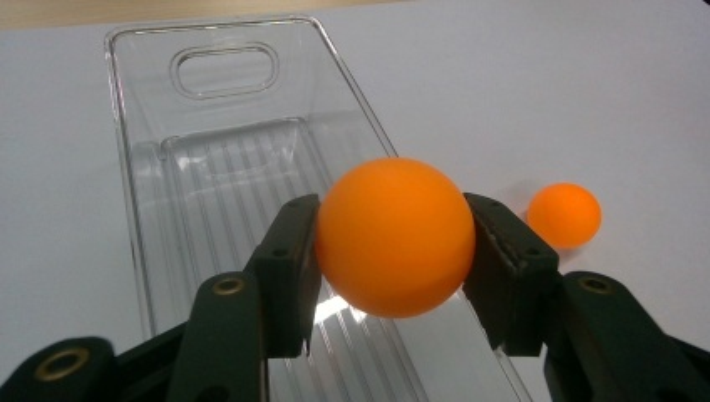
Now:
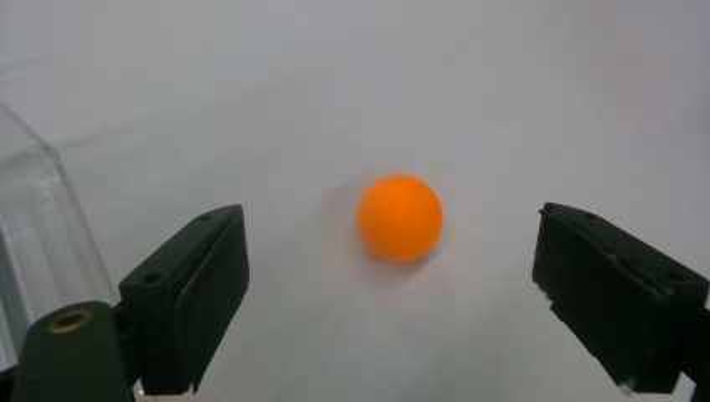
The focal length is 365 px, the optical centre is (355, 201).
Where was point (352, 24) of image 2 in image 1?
[507, 72]
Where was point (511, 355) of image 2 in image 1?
hidden
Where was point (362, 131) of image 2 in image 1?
[519, 152]
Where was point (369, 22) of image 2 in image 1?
[520, 73]
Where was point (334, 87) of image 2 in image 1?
[497, 116]
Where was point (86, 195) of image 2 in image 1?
[329, 156]
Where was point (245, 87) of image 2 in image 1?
[433, 104]
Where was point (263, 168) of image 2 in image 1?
[450, 164]
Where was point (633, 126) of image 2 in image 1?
out of view
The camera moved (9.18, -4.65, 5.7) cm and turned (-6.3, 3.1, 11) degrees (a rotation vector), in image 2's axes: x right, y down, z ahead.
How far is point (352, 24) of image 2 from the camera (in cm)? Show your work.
In image 1: (507, 72)
Lens distortion: small
With the camera's turn undone = (507, 72) rotated by (6.3, -3.1, -11) degrees = (460, 2)
Shift in x = 460 - 352 = 108 px
Pixels from centre = 460 - 355 = 105 px
Depth = (focal length · move right - pixels from centre · move ahead) / shift = (365 · 9.18 - 105 · 5.7) / 108 = (3350.7 - 598.5) / 108 = 2752.2 / 108 = 25.5 cm
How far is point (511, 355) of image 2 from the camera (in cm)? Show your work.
In image 1: hidden, so can't triangulate
Depth by eye ≈ 16.6 cm
